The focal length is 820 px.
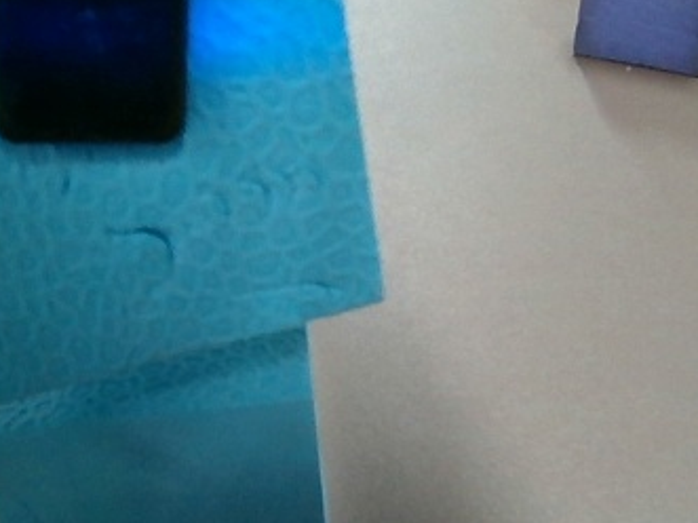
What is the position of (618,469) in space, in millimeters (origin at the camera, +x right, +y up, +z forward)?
(65, -51, 198)

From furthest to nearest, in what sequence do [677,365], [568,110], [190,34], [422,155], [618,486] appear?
[568,110] > [422,155] > [677,365] > [618,486] > [190,34]

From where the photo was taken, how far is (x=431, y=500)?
19.2 cm

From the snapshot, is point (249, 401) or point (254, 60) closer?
point (254, 60)

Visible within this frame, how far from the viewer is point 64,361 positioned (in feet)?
0.378

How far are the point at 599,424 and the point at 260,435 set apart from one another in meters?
0.111

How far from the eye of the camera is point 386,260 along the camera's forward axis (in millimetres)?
276

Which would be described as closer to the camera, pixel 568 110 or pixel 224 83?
pixel 224 83

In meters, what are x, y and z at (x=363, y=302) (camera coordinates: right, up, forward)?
(0.002, -0.006, 0.122)

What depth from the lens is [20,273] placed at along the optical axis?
107 mm

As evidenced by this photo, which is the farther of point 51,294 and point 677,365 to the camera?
point 677,365

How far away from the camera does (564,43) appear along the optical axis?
16.59 inches

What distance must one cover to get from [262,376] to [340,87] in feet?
0.164

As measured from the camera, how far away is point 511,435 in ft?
0.683

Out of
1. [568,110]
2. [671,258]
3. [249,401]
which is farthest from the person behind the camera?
[568,110]

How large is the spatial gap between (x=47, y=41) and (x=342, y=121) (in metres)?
0.037

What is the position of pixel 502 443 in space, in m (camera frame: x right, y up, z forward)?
(0.039, -0.046, 0.206)

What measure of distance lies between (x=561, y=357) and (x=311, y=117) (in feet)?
0.488

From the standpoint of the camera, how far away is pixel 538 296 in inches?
10.08

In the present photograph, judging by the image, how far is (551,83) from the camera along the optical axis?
0.385 meters

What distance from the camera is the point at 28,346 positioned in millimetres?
113

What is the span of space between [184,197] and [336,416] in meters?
0.122

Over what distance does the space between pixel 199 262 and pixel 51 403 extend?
4.2 centimetres
